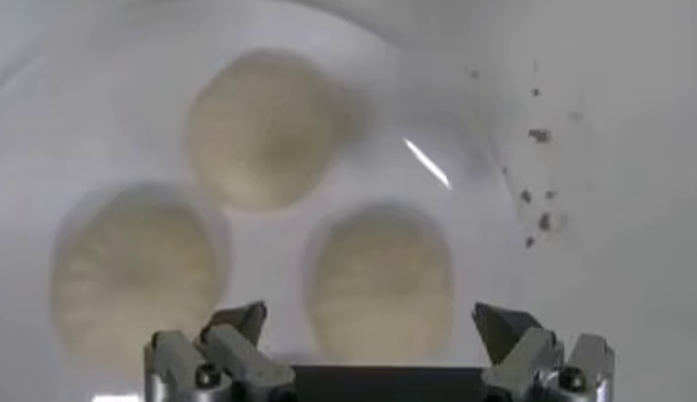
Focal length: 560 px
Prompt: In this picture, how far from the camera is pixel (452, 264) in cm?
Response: 33.1 cm

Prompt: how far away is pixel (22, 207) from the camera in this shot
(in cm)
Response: 27.3 cm

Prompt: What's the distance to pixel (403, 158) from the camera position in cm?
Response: 32.9 cm

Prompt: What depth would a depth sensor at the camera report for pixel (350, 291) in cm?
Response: 31.9 cm

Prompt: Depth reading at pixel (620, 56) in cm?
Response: 39.3 cm

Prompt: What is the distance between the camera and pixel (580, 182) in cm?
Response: 37.1 cm

